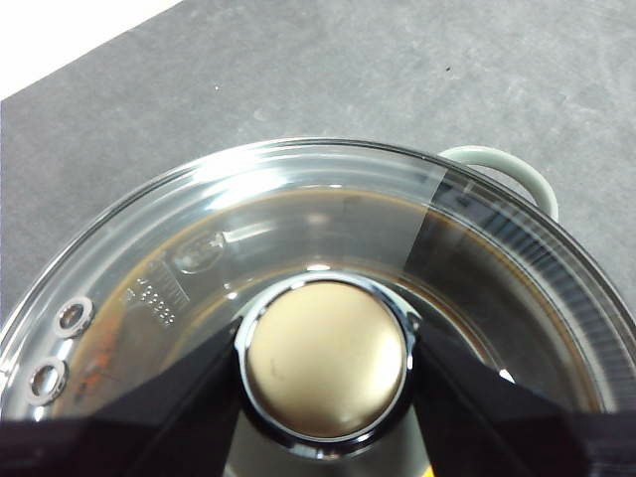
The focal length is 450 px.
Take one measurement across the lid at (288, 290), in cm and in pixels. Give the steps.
Actual size ≈ 23.2 cm
Edge pixels: (31, 290), (612, 290)
Size in pixels = 612 - 31 = 581 px
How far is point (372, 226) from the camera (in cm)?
23.0
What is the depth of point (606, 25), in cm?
47.8
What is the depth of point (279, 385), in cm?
10.9
